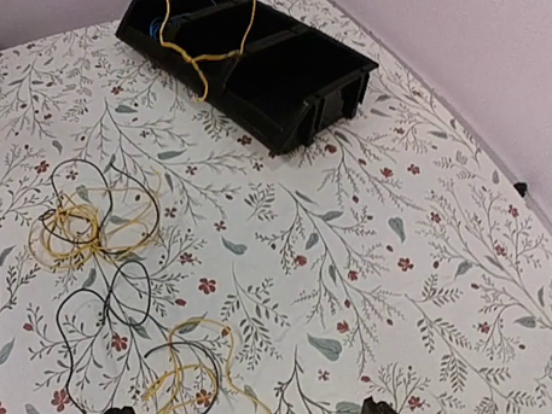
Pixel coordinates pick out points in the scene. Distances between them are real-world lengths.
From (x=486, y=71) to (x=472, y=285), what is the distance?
327 millimetres

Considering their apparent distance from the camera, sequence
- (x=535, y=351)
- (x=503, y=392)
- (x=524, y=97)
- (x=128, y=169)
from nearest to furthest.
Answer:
(x=503, y=392)
(x=535, y=351)
(x=128, y=169)
(x=524, y=97)

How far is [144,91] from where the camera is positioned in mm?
538

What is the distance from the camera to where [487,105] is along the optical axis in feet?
1.810

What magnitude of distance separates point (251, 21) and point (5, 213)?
446 mm

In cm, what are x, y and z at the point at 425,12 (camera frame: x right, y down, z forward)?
(25.2, -32.0, 60.2)

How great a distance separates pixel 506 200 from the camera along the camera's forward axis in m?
0.484

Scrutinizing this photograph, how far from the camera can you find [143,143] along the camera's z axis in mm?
475

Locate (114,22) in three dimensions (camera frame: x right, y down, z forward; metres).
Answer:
(-0.291, -0.343, 0.665)

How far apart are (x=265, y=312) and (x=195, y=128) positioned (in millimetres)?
252

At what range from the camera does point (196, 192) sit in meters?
0.437

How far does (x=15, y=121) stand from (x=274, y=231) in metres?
0.391

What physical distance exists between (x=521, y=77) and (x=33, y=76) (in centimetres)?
71.9

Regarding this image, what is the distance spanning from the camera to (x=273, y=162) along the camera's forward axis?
476 mm

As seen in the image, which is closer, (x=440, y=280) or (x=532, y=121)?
(x=440, y=280)

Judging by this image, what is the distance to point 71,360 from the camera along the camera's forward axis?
1.010ft

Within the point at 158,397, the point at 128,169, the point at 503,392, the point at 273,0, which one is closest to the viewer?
the point at 158,397

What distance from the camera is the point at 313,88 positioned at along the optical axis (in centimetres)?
56.7

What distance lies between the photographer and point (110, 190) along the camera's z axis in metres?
0.426

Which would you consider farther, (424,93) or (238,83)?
(424,93)

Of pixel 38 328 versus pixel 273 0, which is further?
pixel 273 0

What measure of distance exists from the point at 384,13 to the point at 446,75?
0.182 metres

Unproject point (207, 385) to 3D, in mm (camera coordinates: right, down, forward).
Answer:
(-55, 147, 313)
